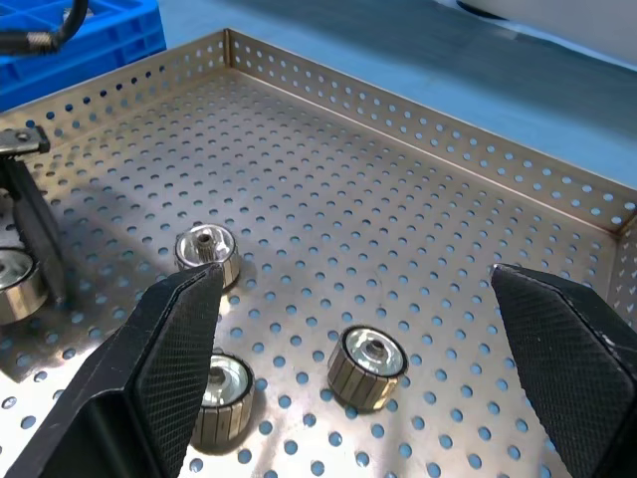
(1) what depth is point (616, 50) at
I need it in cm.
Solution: I'd say 49.9 centimeters.
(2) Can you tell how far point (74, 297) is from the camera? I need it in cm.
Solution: Roughly 22.4 centimeters from the viewpoint.
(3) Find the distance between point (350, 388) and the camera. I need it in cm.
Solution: Estimated at 18.6 centimeters.
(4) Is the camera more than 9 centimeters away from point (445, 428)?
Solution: yep
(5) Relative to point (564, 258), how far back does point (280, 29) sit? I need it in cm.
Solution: My estimate is 19.6 centimeters.
